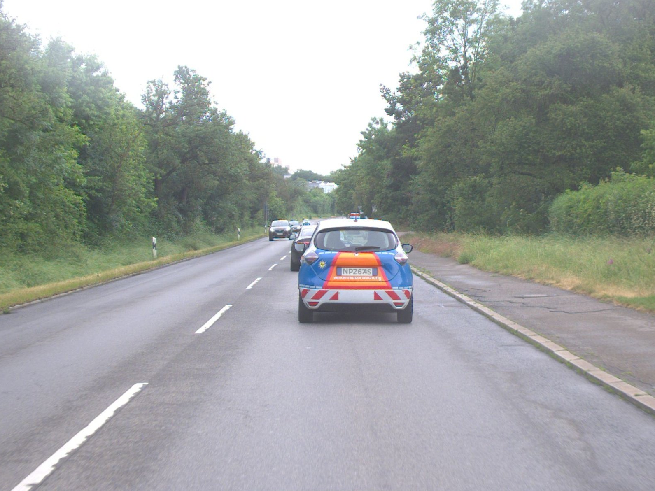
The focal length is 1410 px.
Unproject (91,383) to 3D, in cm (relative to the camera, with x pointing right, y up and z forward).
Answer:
(-225, -130, 1345)

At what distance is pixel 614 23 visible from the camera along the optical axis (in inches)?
2117

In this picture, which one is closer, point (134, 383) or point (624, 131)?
point (134, 383)

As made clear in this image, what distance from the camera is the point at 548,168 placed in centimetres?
5085

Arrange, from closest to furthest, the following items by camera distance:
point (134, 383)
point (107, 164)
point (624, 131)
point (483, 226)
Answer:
point (134, 383) < point (624, 131) < point (483, 226) < point (107, 164)

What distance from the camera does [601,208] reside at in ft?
140

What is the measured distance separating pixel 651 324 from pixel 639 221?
20.2m

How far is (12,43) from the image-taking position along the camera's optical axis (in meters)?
34.9

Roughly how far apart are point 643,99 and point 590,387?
3836 centimetres

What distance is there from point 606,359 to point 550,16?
47.7 meters

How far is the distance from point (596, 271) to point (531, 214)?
27416 millimetres

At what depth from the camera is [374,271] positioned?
19.9m

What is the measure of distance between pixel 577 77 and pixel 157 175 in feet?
86.1

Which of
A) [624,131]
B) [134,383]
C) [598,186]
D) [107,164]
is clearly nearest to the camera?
[134,383]

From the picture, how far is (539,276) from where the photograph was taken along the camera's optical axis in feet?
107

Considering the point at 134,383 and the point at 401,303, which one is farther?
the point at 401,303

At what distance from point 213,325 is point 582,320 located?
5.24m

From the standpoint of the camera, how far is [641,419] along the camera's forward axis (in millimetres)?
10912

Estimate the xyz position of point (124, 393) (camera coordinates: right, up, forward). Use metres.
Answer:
(-1.81, -1.31, 12.62)

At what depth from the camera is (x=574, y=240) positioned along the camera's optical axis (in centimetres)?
4345

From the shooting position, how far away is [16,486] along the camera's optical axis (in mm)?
8214

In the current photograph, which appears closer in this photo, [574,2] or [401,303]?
[401,303]

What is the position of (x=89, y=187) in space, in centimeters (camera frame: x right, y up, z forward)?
(-985, 237, 5853)
